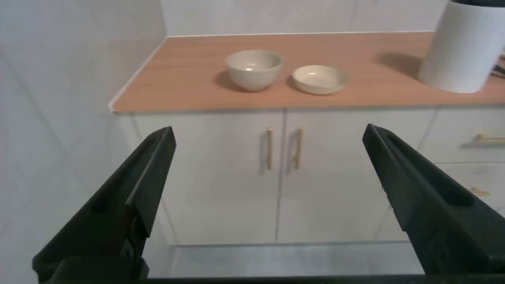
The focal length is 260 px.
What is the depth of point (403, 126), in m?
0.66
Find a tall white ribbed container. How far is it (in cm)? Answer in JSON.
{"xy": [469, 40], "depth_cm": 56.2}
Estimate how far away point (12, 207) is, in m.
0.34
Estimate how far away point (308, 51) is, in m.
0.87
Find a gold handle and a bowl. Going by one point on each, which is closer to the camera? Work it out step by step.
Gold handle: pixel (301, 129), depth ~ 64.5 cm
Bowl: pixel (260, 75), depth ~ 57.0 cm
Comparison: 57.0 < 64.5
Answer: bowl
